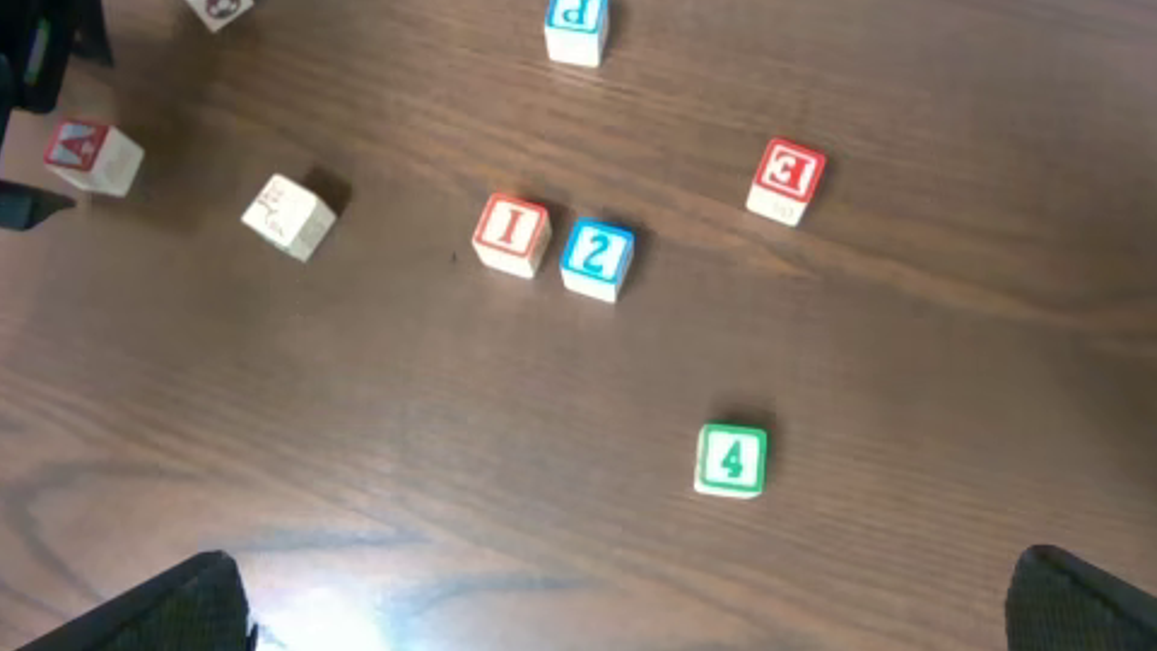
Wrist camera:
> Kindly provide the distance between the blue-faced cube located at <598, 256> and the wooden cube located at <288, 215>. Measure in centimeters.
roughly 16.2 centimeters
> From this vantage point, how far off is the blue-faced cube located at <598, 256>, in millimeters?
roughly 392 millimeters
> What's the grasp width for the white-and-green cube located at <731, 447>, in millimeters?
roughly 31 millimeters
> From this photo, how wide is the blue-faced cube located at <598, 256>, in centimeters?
roughly 3.1 centimeters
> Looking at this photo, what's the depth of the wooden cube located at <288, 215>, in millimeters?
roughly 402 millimeters
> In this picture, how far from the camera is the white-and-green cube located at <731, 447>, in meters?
roughly 0.365 meters
